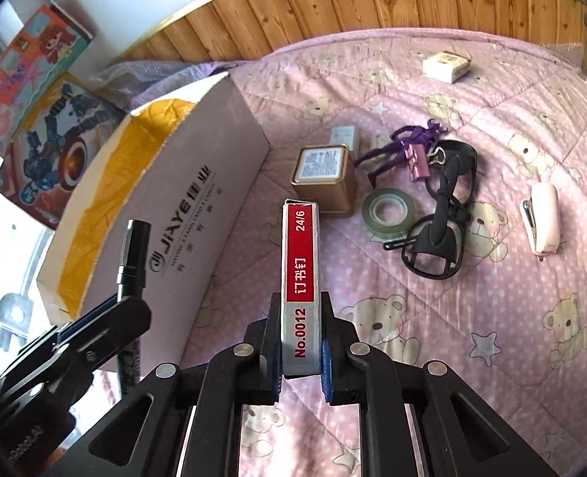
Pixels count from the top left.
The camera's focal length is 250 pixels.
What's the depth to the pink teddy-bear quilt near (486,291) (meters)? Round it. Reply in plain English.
The depth of the pink teddy-bear quilt near (486,291) is 0.16 meters.
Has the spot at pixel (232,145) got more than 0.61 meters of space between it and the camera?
no
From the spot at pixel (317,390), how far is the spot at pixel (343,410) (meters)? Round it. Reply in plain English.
The distance of the spot at pixel (317,390) from the spot at pixel (343,410) is about 0.03 meters.
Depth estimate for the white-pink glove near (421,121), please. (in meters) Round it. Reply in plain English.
This photo doesn't show any white-pink glove.
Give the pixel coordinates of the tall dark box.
I can't see the tall dark box here.
